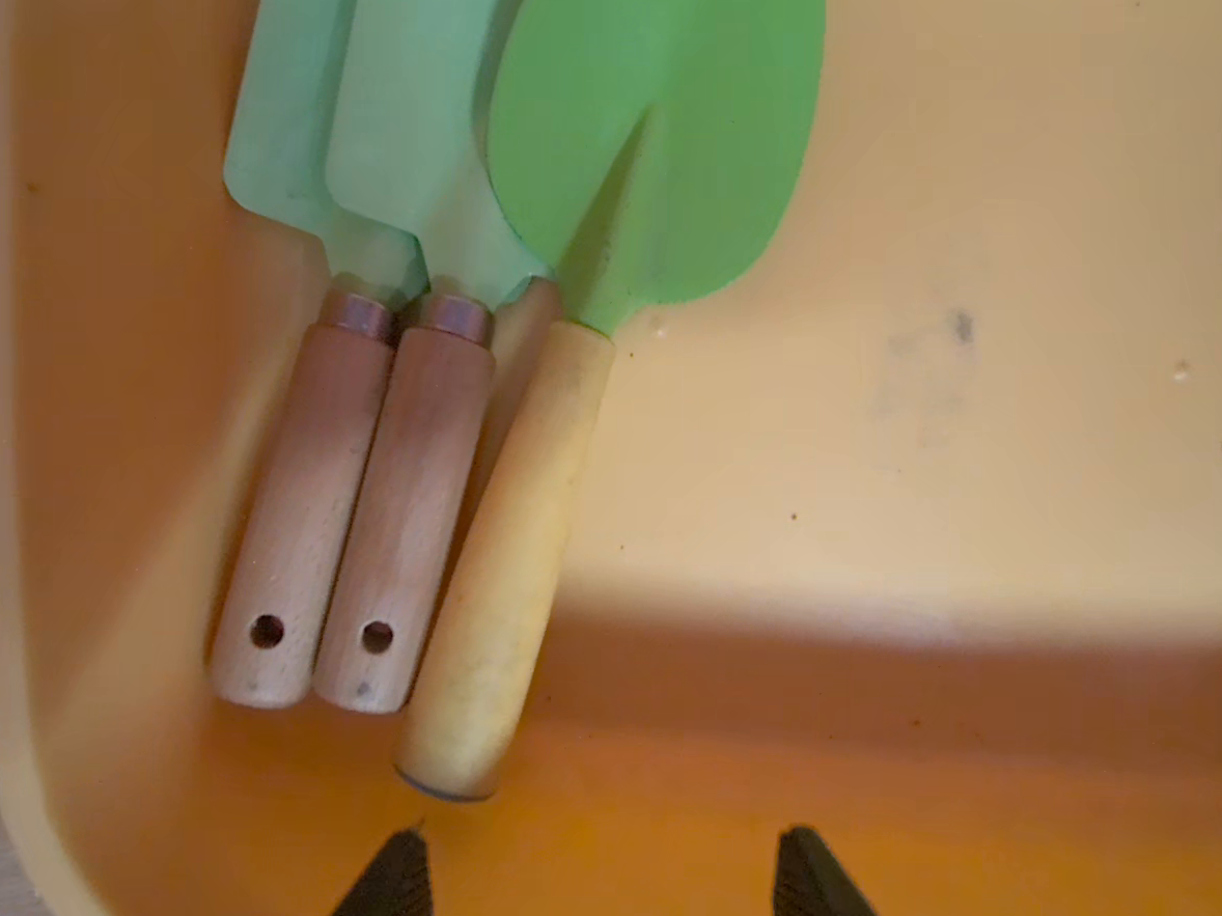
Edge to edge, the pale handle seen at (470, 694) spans 2.2 centimeters.
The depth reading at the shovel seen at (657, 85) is 15.4 centimeters.
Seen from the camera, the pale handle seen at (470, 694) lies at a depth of 14.8 centimeters.
